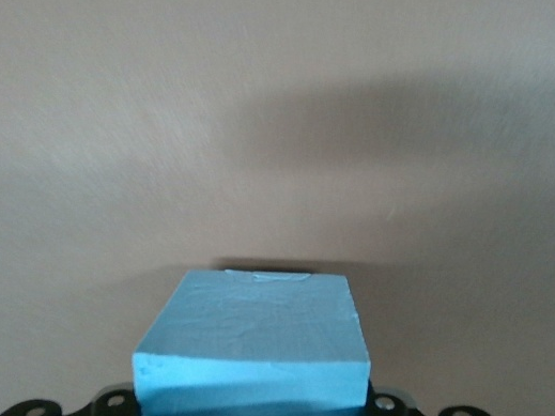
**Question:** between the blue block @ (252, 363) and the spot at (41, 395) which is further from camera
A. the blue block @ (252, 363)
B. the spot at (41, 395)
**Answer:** B

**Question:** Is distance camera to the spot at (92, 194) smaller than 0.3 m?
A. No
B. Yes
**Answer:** B

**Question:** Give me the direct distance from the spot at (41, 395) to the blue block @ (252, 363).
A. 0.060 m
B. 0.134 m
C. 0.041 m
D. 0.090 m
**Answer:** B

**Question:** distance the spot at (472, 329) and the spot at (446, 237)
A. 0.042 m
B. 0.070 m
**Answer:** A

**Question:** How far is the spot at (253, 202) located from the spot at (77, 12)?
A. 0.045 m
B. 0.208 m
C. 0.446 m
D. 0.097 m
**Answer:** D

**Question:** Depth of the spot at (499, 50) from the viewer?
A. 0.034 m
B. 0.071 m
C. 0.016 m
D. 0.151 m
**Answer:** D

